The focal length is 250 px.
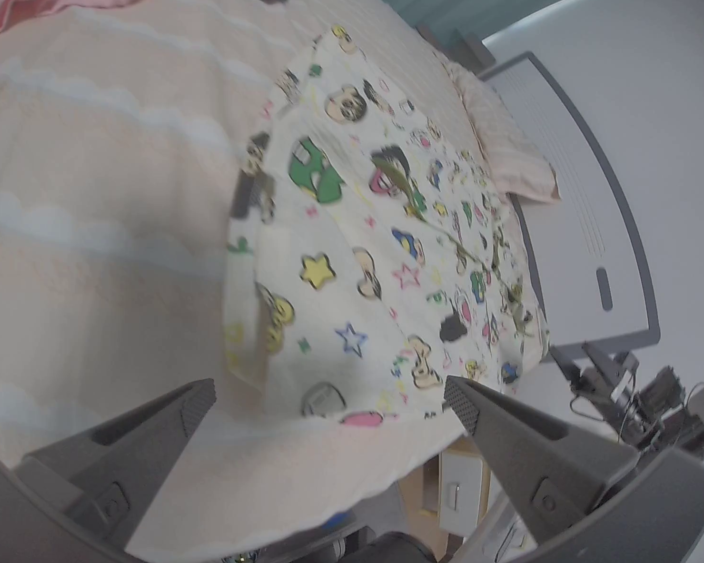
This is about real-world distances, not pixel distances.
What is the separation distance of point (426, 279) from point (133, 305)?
0.224m

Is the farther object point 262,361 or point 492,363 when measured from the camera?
point 492,363

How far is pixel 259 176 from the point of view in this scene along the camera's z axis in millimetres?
130

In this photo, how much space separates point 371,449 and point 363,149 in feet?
0.780

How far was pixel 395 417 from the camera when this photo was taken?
0.562 ft

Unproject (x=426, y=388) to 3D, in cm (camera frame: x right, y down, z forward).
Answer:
(6.5, 9.3, 20.3)

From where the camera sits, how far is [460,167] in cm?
39.4

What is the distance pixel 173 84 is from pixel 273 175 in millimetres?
89

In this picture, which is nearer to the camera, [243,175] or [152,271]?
[152,271]

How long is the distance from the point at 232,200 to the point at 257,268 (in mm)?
41

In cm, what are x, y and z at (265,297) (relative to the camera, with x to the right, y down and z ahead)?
(-4.3, 0.8, 11.7)

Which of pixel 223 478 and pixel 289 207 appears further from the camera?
pixel 289 207

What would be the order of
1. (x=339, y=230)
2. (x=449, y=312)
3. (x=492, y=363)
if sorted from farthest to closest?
(x=492, y=363)
(x=449, y=312)
(x=339, y=230)

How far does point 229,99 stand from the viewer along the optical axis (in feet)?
0.409

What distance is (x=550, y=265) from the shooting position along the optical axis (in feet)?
2.718

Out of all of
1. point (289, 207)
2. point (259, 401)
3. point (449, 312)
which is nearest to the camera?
point (259, 401)

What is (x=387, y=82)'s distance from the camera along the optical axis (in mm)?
294

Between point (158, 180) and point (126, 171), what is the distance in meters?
0.017

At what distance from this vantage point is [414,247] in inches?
9.31

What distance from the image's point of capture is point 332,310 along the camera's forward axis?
14.6 cm

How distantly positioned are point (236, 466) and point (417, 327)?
0.543 feet

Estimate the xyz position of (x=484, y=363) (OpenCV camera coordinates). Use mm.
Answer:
(185, 116, 318)

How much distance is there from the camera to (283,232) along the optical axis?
0.131m
